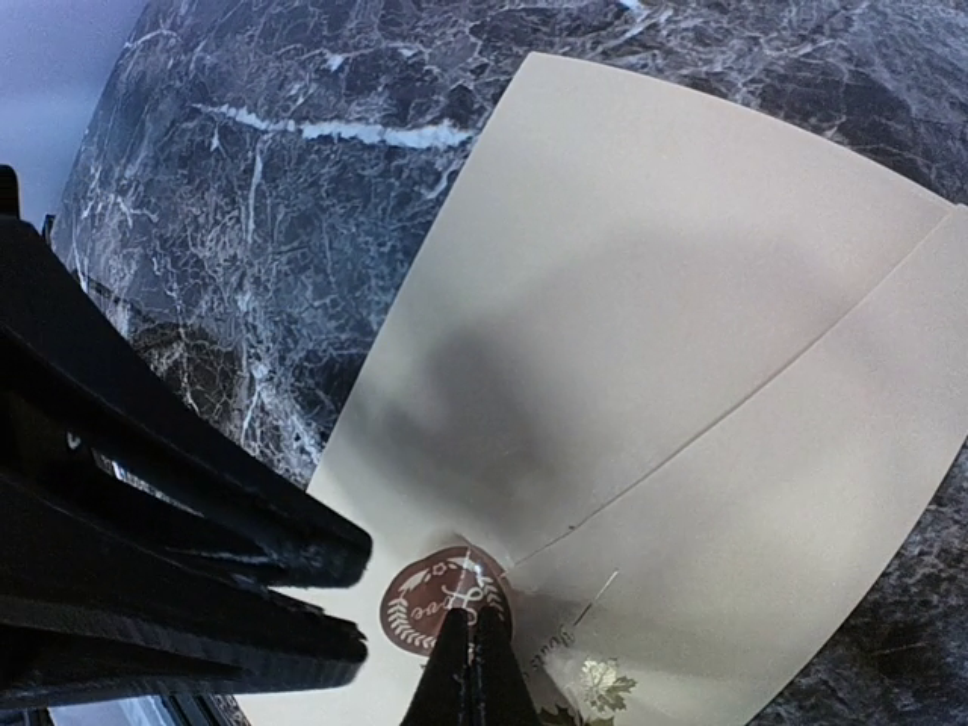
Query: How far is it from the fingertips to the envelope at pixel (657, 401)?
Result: My estimate: 5.6cm.
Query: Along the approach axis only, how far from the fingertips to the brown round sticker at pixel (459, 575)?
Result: Roughly 0.8cm ahead of the tips.
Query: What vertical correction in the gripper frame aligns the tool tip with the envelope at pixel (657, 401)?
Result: The gripper should go 4.6cm up.
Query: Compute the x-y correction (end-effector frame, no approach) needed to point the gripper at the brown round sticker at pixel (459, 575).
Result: 0.3cm left and 0.7cm up should do it.
